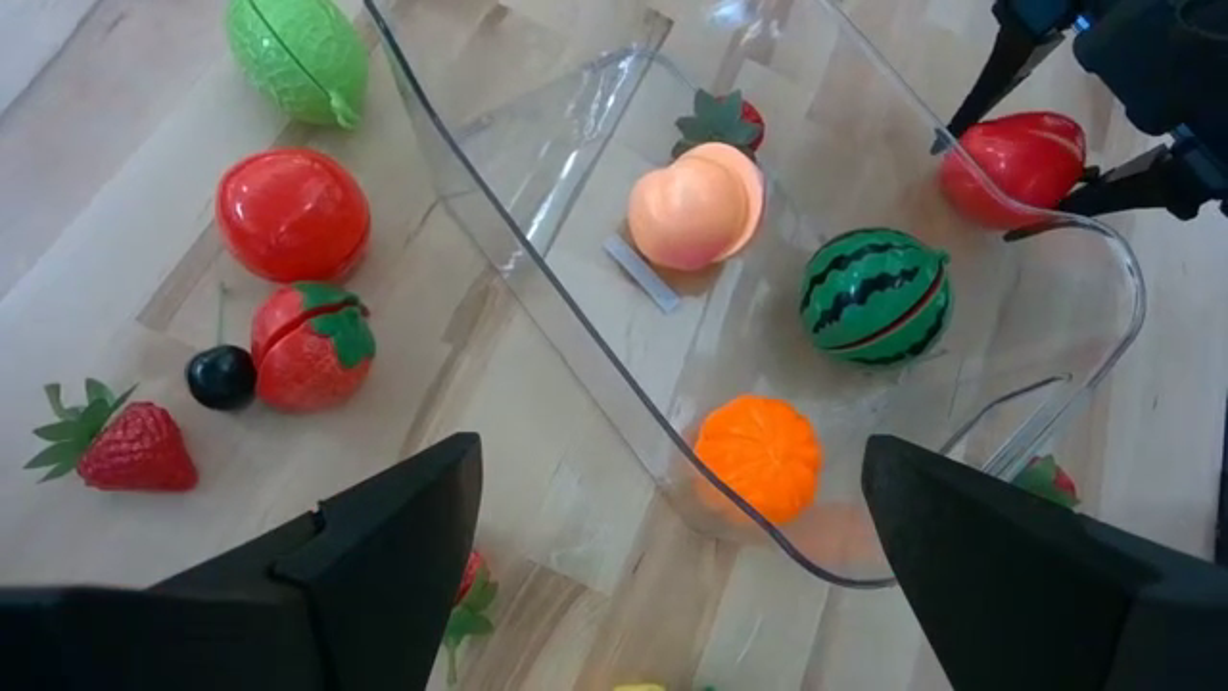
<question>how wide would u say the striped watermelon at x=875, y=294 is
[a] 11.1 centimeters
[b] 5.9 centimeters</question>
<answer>[b] 5.9 centimeters</answer>
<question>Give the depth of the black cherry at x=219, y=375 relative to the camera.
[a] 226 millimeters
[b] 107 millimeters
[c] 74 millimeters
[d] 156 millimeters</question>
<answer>[a] 226 millimeters</answer>
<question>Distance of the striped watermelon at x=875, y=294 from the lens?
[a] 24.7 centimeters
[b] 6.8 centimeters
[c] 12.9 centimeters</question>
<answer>[a] 24.7 centimeters</answer>
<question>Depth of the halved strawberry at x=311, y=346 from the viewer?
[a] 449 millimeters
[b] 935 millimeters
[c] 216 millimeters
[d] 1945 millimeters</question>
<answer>[c] 216 millimeters</answer>
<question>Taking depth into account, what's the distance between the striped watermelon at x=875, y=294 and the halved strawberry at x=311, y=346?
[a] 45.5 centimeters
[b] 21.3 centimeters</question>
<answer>[b] 21.3 centimeters</answer>
